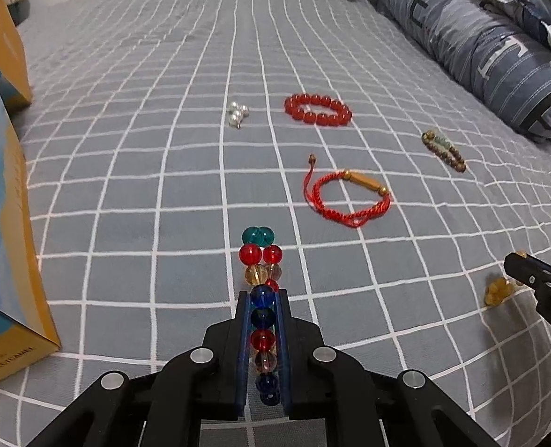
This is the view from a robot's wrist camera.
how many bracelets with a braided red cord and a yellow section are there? Just one
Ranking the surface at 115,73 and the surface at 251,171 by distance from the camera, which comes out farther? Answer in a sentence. Of the surface at 115,73 and the surface at 251,171, the camera is farther from the surface at 115,73.
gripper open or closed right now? Closed, or nearly so
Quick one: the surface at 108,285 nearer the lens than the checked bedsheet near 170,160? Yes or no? Yes.
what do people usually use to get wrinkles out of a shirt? An iron
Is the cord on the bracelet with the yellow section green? No, that bracelet's cord is red.
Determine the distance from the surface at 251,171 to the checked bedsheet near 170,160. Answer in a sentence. The surface at 251,171 and the checked bedsheet near 170,160 are 7.1 cm apart.
